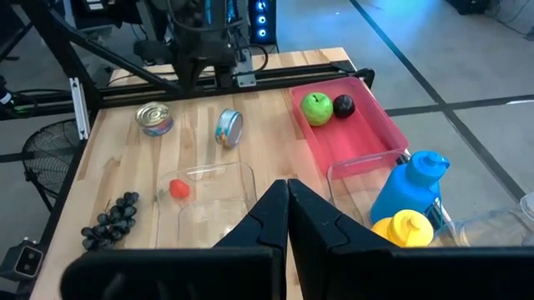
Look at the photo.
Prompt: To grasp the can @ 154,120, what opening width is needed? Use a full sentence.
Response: In reality, the can @ 154,120 is 7.6 cm wide.

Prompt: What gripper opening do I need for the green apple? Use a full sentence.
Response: The real width of the green apple is roughly 7.4 cm.

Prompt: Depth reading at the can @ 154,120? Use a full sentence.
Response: In this image, the depth of the can @ 154,120 is roughly 65.6 cm.

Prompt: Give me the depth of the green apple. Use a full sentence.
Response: In this image, the depth of the green apple is roughly 64.2 cm.

